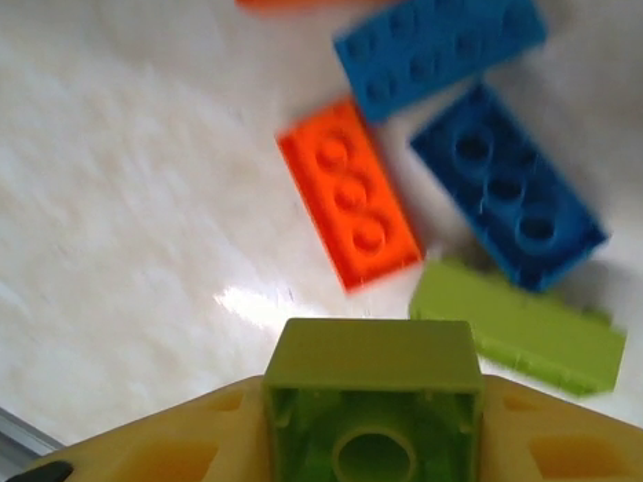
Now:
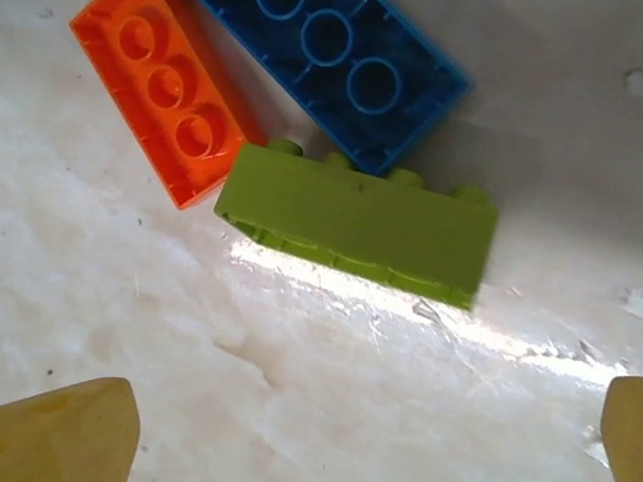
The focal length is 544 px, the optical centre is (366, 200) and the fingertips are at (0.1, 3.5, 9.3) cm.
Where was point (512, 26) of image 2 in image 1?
[632, 190]
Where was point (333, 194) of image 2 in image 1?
[503, 307]
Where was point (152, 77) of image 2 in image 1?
[337, 186]
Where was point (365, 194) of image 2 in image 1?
[527, 311]
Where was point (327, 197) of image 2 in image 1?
[498, 309]
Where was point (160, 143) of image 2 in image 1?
[337, 239]
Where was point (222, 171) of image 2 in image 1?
[386, 267]
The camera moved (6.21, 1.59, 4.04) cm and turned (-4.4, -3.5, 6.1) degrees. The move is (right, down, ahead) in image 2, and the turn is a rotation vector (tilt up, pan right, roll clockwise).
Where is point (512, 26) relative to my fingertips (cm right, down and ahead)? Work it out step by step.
Same point in image 1: (632, 190)
Lens distortion: small
Corrected for the turn = (632, 190) rotated by (4.4, 3.5, -6.1) degrees = (671, 116)
Shift in x = 671 − 512 = 159 px
Pixels from centre = 671 − 366 = 305 px
Depth = (focal length × move right − pixels from centre × move ahead) / shift = (544 × 6.21 − 305 × 4.04) / 159 = (3378.24 − 1232.2) / 159 = 2146.04 / 159 = 13.5 cm
Right of the camera = (x − centre x) × depth / focal length = (512 − 366) × 13.5 / 544 = 3.6 cm
Down from the camera = (y − centre y) × depth / focal length = (26 − 200) × 13.5 / 544 = -4.3 cm
Offset = (right, down, depth) − fingertips = (3.6, -4.3, 13.5) − (0.1, 3.5, 9.3) = (3.5, -7.8, 4.2) cm
Would closing now pinch that exact spot? no
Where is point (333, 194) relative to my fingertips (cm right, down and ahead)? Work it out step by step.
Same point in image 1: (503, 307)
Lens distortion: small
Corrected for the turn = (503, 307) rotated by (4.4, 3.5, -6.1) degrees = (546, 249)
Shift in x = 546 − 333 = 213 px
Pixels from centre = 546 − 366 = 180 px
Depth = (focal length × move right − pixels from centre × move ahead) / shift = (544 × 6.21 − 180 × 4.04) / 213 = (3378.24 − 727.2) / 213 = 2651.04 / 213 = 12.4 cm
Right of the camera = (x − centre x) × depth / focal length = (333 − 366) × 12.4 / 544 = -0.8 cm
Down from the camera = (y − centre y) × depth / focal length = (194 − 200) × 12.4 / 544 = -0.1 cm
Offset = (right, down, depth) − fingertips = (-0.8, -0.1, 12.4) − (0.1, 3.5, 9.3) = (-0.9, -3.6, 3.1) cm
Would closing now pinch that exact spot? no
